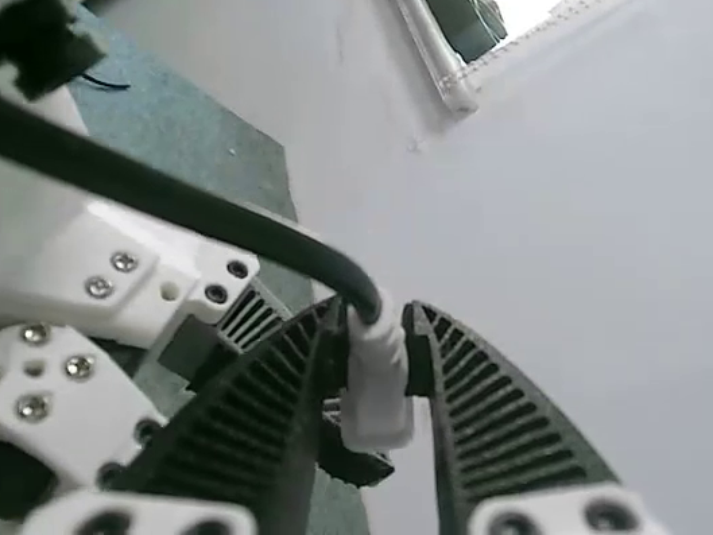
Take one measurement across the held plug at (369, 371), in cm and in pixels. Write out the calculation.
Actual size ≈ 1.1 cm
Edges: (348, 371), (407, 371)
Size in pixels = 407 − 348 = 59 px
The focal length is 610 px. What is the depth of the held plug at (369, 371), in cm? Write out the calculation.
Distance from the camera = focal length × actual size / size in pixels = 610 × 1.1 / 59 = 11.4 cm
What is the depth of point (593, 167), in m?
0.598
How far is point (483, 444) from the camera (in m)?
0.088
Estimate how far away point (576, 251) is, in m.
0.573
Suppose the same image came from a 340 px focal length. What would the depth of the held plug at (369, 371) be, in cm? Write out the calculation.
Distance from the camera = focal length × actual size / size in pixels = 340 × 1.1 / 59 = 6.3 cm
